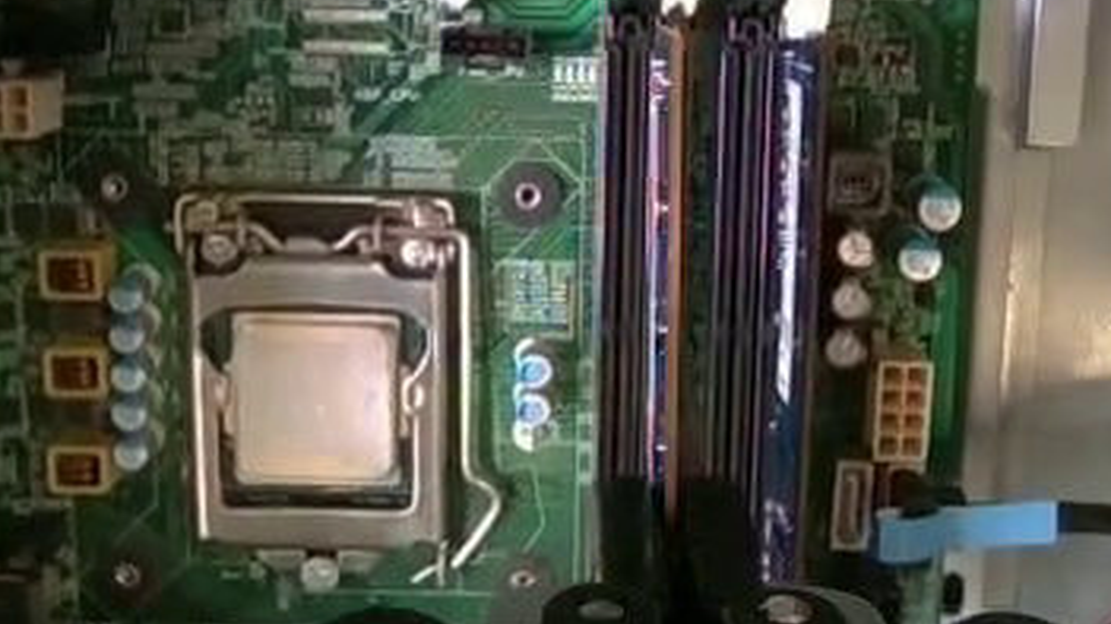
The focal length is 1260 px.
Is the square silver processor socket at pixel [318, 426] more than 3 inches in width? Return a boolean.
False

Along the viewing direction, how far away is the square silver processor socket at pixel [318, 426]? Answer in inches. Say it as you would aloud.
Nine inches

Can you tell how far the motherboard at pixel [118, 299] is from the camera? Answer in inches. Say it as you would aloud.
Nine inches

